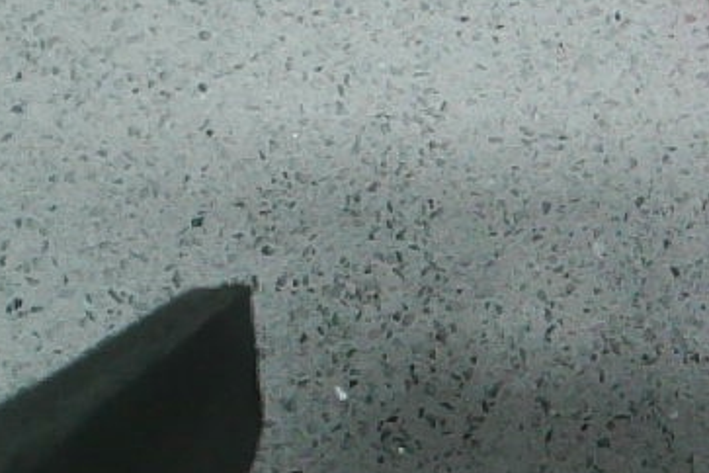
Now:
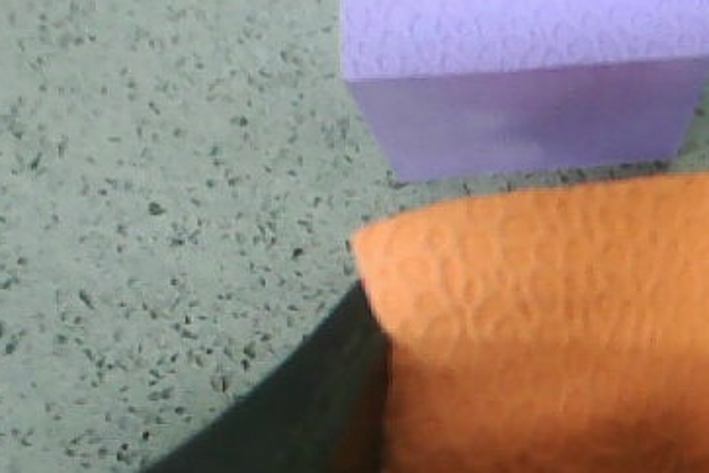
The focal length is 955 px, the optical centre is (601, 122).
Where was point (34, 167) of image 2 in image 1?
out of view
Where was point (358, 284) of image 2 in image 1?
on the gripper
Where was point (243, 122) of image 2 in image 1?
out of view
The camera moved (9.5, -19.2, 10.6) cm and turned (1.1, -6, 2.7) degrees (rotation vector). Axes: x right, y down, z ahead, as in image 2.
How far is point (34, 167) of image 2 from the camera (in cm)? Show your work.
Match in image 1: out of view, so can't triangulate
Estimated depth ≈ 20.3 cm
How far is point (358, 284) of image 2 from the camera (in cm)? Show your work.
Match in image 1: it moves with the camera, so can't triangulate
Estimated depth ≈ 11.1 cm
